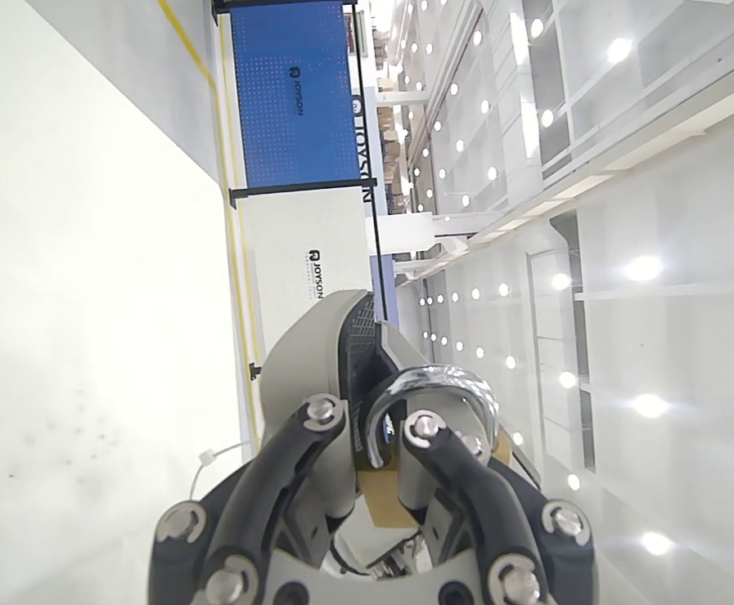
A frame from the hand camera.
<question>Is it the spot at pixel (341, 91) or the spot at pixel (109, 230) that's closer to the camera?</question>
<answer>The spot at pixel (109, 230).</answer>
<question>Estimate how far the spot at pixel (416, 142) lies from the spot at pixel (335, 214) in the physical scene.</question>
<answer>Approximately 5.13 m.</answer>
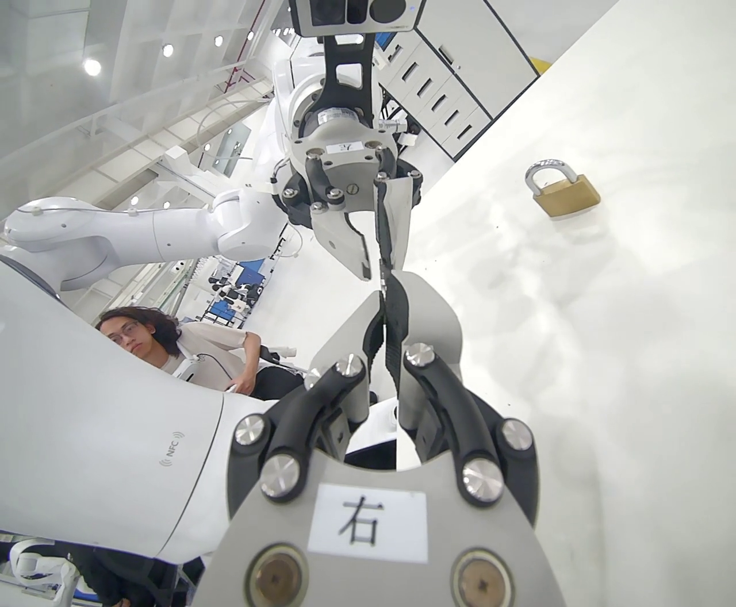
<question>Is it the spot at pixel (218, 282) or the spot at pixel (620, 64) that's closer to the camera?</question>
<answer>The spot at pixel (620, 64).</answer>
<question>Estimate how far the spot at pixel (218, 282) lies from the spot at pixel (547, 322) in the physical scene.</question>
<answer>Approximately 4.93 m.</answer>
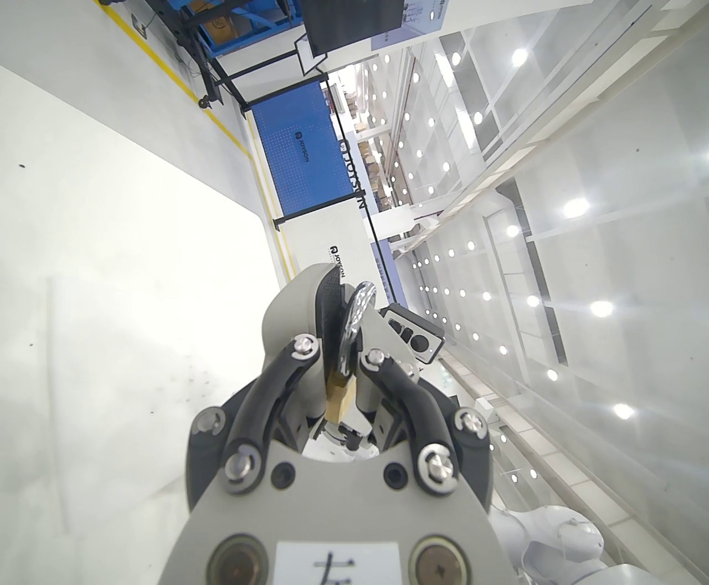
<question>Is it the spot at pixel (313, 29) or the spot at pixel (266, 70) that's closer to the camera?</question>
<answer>The spot at pixel (313, 29).</answer>
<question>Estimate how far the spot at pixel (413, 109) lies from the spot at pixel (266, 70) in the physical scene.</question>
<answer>Approximately 4.91 m.</answer>
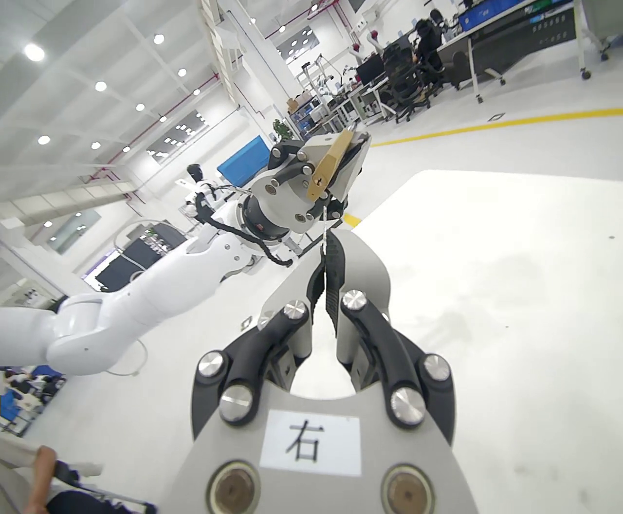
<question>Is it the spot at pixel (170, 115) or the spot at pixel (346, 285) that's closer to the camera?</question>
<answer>The spot at pixel (346, 285).</answer>
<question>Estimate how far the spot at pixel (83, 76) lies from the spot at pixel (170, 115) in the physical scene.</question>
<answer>Approximately 2.67 m.</answer>
